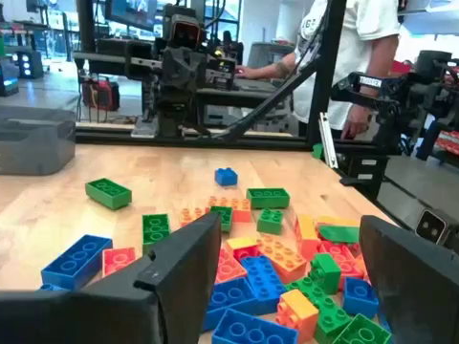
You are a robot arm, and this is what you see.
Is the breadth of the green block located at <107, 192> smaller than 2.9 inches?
yes
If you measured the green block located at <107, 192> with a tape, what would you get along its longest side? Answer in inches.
approximately 2.7 inches
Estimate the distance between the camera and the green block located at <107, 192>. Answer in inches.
approximately 17.3 inches
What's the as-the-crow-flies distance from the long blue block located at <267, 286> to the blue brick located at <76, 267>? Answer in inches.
approximately 7.3 inches
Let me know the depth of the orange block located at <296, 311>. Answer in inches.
approximately 10.5 inches
